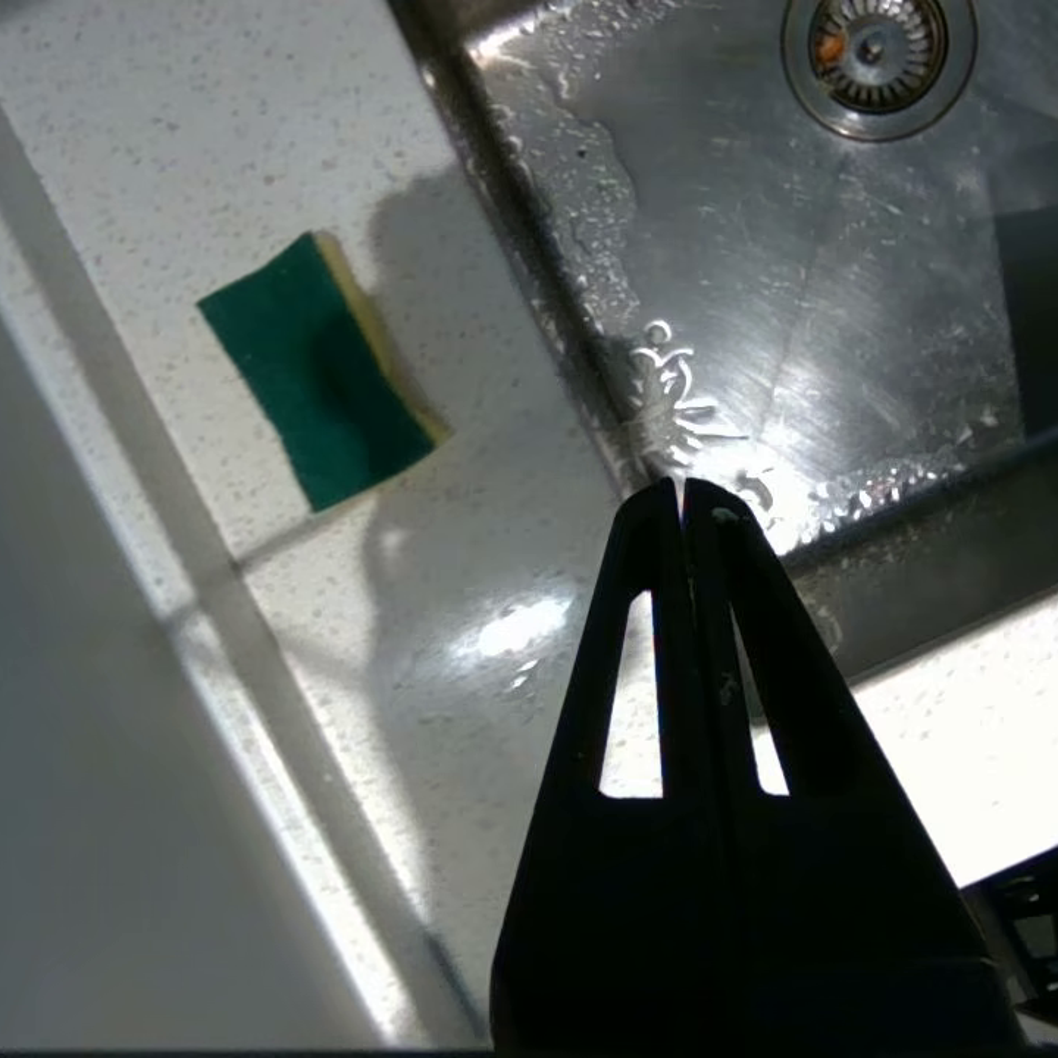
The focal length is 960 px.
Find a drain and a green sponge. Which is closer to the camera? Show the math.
Drain: pixel (875, 53), depth ≈ 57.6 cm
Green sponge: pixel (293, 318), depth ≈ 38.0 cm
Depths: 38.0 < 57.6
Answer: green sponge
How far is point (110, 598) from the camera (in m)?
0.36
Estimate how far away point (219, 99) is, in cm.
37.7
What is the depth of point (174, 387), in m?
0.39
